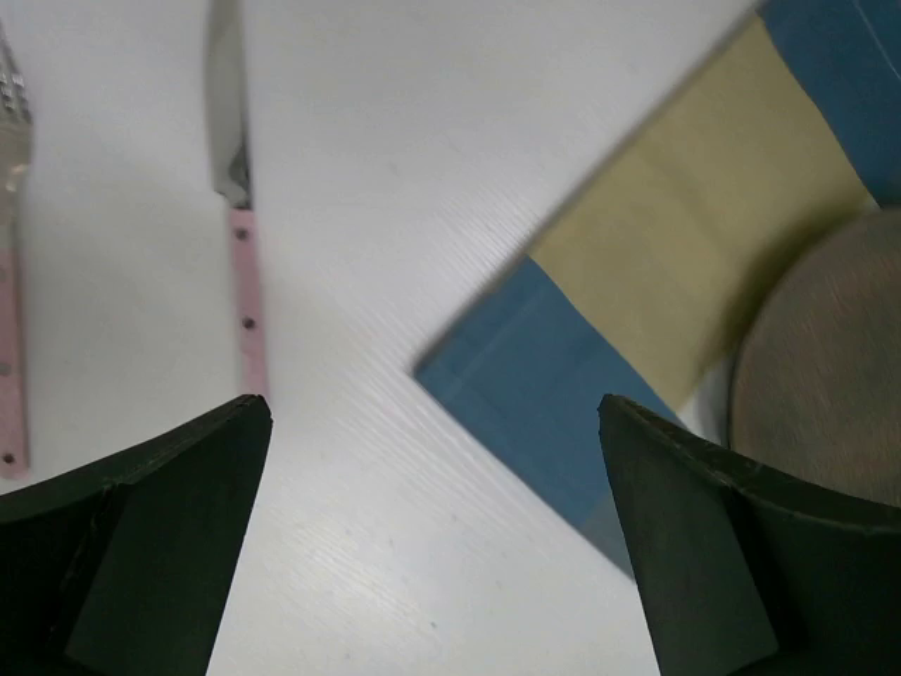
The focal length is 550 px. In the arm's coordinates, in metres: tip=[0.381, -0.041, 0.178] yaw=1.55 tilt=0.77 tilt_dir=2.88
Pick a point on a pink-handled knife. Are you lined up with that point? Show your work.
Pink-handled knife: pixel (240, 240)
Going straight down, the gripper lands at: (379, 334)
Gap right in the image: about -0.070 m
Gap up in the image: about 0.052 m
Image right, in the arm's axes = (cos(yaw), sin(yaw)) = (cos(1.55), sin(1.55)) = (0.021, 1.000)
Image up, in the arm's axes = (-sin(yaw), cos(yaw)) = (-1.000, 0.021)
Move = gap right * image right + gap up * image up = -0.070 * (0.021, 1.000) + 0.052 * (-1.000, 0.021) = (-0.053, -0.069) m
Target = tip + move = (0.381, -0.041) + (-0.053, -0.069) = (0.328, -0.110) m
Distance to move = sqrt((-0.053)^2 + (-0.069)^2) = 0.087 m
Lined up (within 0.02 m)? 0.087 >= 0.02, so no
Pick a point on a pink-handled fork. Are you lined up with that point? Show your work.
Pink-handled fork: pixel (11, 282)
Going straight down, the gripper lands at: (379, 334)
Gap right in the image: about -0.175 m
Gap up in the image: about 0.031 m
Image right, in the arm's axes = (cos(yaw), sin(yaw)) = (cos(1.55), sin(1.55)) = (0.021, 1.000)
Image up, in the arm's axes = (-sin(yaw), cos(yaw)) = (-1.000, 0.021)
Move = gap right * image right + gap up * image up = -0.175 * (0.021, 1.000) + 0.031 * (-1.000, 0.021) = (-0.035, -0.174) m
Target = tip + move = (0.381, -0.041) + (-0.035, -0.174) = (0.346, -0.215) m
Distance to move = sqrt((-0.035)^2 + (-0.174)^2) = 0.177 m
Lined up (within 0.02 m)? 0.177 >= 0.02, so no
